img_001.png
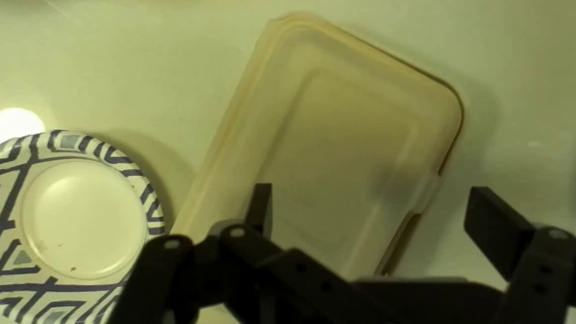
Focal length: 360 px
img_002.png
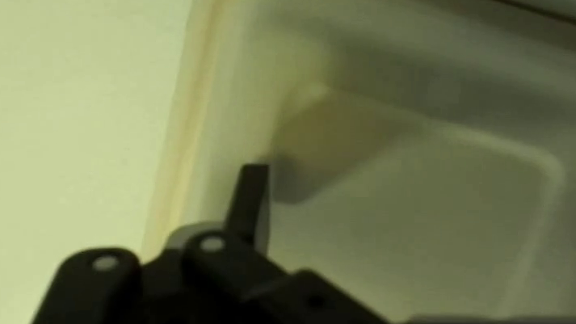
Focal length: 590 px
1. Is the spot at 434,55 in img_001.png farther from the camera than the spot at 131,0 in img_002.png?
Yes.
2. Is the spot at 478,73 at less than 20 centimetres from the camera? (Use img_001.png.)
No.
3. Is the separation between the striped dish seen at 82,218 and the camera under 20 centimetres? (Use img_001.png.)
No.
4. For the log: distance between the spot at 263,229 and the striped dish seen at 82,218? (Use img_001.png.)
23.8 centimetres.
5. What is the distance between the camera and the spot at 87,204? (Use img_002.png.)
26.3 centimetres.
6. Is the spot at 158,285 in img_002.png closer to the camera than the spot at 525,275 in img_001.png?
No.
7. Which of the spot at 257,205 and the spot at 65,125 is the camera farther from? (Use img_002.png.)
The spot at 65,125.
